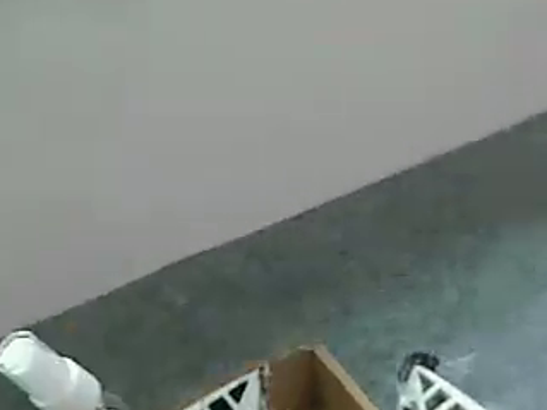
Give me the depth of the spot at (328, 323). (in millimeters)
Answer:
466
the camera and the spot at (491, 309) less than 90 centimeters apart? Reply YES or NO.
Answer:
YES.
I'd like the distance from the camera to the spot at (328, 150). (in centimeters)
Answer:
54.0
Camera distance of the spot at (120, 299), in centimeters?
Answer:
51.2
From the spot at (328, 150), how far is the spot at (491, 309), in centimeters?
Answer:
16.0
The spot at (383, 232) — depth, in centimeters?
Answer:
52.6
